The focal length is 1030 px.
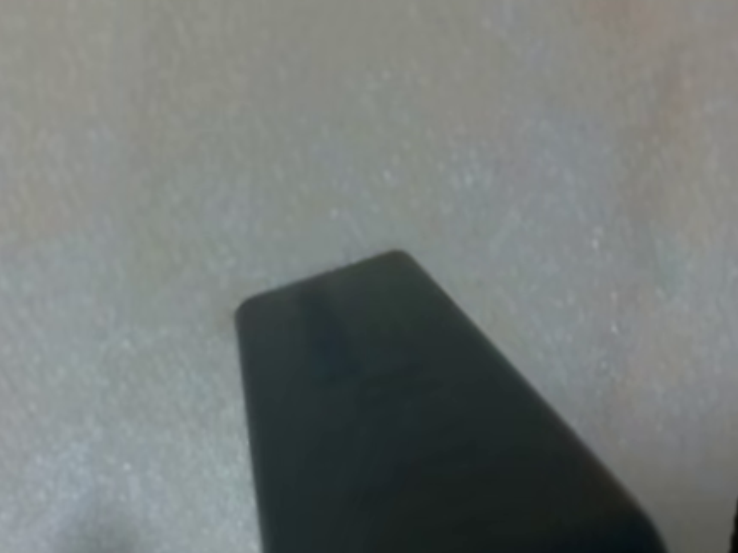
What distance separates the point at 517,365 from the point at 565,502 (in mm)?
105

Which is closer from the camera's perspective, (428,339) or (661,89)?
(428,339)

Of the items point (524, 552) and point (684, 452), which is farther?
point (684, 452)

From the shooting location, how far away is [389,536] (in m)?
0.09

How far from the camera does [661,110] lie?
18.4cm

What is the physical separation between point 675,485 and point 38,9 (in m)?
0.14

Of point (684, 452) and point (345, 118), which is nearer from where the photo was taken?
point (345, 118)

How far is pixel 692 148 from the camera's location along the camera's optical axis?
0.611 feet

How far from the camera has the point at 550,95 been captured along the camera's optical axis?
18.0cm

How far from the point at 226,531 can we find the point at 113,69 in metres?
0.09

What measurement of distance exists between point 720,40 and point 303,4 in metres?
0.07

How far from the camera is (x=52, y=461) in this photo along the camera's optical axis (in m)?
0.18

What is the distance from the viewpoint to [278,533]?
0.09 meters

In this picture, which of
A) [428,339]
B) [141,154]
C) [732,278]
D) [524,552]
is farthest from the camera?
[732,278]

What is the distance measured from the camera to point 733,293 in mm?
194

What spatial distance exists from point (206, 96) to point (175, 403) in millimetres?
54

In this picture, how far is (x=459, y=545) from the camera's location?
0.08 m

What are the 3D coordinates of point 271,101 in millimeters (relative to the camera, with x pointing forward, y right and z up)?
(173, -16, 29)

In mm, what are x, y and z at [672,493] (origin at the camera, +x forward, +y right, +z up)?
(201, 58, -42)

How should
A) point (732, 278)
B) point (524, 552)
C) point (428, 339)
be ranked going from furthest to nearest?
point (732, 278) > point (428, 339) > point (524, 552)

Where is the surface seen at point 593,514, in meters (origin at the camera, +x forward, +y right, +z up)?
(0.084, 0.018, -0.019)

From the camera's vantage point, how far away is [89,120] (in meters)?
0.17

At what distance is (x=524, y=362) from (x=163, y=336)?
0.216 feet
